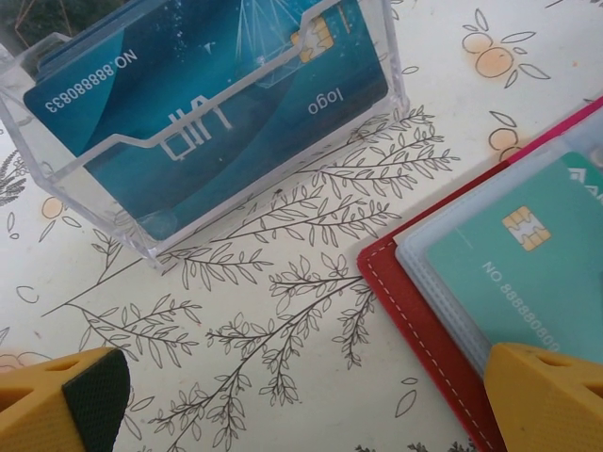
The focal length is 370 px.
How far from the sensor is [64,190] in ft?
0.31

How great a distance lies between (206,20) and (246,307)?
8.6cm

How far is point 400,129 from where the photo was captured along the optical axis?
0.422ft

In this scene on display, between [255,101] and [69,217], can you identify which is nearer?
[255,101]

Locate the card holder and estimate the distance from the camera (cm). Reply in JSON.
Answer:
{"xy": [415, 325], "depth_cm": 10.7}

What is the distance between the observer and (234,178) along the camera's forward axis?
0.12 m

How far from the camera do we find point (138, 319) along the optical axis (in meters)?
0.13

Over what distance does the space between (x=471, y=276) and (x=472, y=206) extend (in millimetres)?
21

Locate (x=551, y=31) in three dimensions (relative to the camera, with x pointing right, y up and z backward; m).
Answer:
(0.088, 0.068, -0.128)

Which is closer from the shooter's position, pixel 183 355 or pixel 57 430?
pixel 57 430

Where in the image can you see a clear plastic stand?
[392,66]

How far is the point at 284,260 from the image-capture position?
0.409 feet

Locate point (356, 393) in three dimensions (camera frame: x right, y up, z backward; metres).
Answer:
(0.018, -0.050, -0.111)

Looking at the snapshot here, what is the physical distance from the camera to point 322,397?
11.2 cm

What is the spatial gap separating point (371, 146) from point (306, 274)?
0.163ft

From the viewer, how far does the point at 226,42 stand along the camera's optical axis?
0.10m

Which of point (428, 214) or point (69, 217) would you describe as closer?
point (428, 214)

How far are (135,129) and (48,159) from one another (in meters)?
0.02

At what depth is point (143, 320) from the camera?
0.13 m
